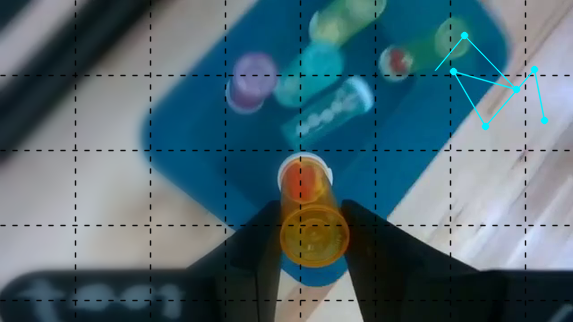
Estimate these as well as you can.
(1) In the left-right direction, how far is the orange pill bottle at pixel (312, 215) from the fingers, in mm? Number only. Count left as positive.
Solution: 3
